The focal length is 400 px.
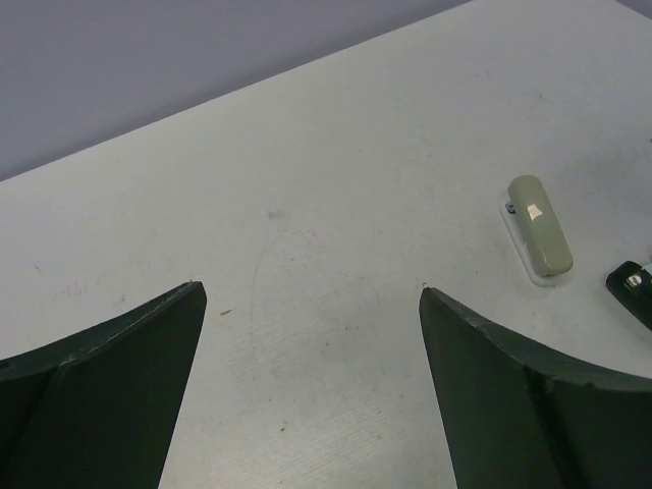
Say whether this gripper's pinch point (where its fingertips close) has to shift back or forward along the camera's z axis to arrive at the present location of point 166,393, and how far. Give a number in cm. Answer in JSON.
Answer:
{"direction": "back", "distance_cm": 3.2}

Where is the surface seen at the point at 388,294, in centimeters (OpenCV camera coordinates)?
(6.5, 4.6, 40.3)

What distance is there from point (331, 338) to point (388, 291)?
0.075 metres

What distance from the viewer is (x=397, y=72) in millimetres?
588

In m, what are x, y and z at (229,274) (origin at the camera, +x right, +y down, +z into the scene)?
(-0.104, 0.028, 0.441)

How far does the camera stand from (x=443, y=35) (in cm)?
62.4

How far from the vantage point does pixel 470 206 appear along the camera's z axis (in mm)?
446

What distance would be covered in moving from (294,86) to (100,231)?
34.4 cm

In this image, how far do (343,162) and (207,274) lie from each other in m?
0.216

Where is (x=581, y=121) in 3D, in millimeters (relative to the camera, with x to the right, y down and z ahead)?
(318, -157, 490)

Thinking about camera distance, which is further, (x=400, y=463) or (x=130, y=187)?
(x=130, y=187)

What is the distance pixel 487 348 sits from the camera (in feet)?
0.289

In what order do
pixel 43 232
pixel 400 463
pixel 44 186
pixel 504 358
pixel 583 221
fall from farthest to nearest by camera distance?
pixel 44 186, pixel 43 232, pixel 583 221, pixel 400 463, pixel 504 358

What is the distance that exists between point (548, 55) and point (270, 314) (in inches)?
20.89

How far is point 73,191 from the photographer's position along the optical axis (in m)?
0.548

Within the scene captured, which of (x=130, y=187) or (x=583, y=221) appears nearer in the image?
(x=583, y=221)

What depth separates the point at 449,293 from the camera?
39.5 centimetres

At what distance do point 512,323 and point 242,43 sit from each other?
525 mm

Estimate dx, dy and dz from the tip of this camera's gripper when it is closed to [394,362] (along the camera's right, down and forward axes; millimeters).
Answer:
(70, 86, 217)

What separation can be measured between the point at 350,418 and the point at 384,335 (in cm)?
8.1

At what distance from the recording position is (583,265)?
39.1cm

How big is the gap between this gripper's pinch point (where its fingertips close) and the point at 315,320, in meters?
0.256

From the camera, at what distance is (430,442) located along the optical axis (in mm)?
328

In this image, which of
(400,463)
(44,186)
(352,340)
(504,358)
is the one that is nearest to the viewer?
(504,358)

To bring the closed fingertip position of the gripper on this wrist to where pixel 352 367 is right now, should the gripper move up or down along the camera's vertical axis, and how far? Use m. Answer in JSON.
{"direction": "down", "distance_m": 0.092}

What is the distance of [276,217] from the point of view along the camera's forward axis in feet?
1.556

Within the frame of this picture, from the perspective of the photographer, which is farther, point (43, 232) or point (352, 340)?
point (43, 232)
